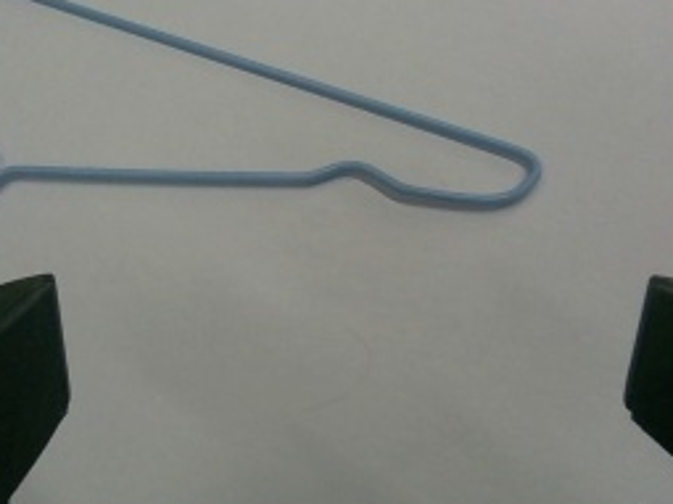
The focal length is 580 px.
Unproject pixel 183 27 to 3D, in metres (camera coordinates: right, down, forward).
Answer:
(-0.077, -0.112, 0.283)

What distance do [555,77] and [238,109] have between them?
0.140 m

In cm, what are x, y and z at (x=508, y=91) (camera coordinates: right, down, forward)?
(7.3, -7.0, 25.7)

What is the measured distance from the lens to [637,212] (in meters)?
0.222

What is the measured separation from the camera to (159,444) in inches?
6.80

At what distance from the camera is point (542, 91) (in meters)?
0.257

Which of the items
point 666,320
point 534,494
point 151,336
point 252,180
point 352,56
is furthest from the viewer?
point 352,56

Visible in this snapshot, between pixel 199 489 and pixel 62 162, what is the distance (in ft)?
0.493

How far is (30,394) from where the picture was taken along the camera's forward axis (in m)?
0.075

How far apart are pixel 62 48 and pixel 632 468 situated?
29.4cm

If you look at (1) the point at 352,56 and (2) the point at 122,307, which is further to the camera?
(1) the point at 352,56

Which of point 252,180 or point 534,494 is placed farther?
point 252,180

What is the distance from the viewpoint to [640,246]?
0.214 m

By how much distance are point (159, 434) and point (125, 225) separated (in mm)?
85

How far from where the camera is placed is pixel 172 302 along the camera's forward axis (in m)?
0.200

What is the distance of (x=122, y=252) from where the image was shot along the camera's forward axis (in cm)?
21.1

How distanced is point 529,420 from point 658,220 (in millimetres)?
96

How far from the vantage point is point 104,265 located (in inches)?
8.19

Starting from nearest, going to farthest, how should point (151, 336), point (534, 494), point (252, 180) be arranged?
point (534, 494), point (151, 336), point (252, 180)

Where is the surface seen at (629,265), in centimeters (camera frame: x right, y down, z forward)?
(10.2, 0.5, 21.0)

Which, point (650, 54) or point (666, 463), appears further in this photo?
point (650, 54)

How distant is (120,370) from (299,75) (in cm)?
15.3

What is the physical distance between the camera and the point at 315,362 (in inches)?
7.41
